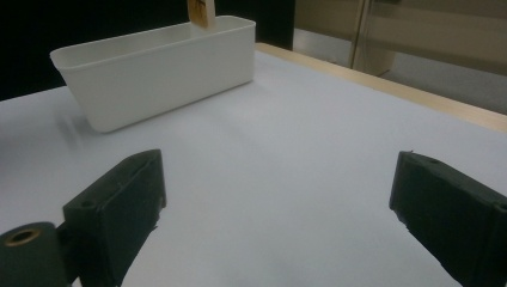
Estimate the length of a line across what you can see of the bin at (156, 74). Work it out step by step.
Physical size ≈ 26.1 cm
Edge pixels: (72, 94), (254, 27)
Apparent size = sqrt((254 - 72)^2 + (94 - 27)^2) = 194 px
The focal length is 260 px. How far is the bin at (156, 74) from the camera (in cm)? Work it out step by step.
Distance from the camera = focal length * physical size / apparent size = 260 * 26.1 / 194 = 35.0 cm
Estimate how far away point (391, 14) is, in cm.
145.9
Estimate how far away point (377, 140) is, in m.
0.308
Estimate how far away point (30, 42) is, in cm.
66.6
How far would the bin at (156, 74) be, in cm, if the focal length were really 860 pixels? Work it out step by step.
Distance from the camera = focal length * physical size / apparent size = 860 * 26.1 / 194 = 115.7 cm
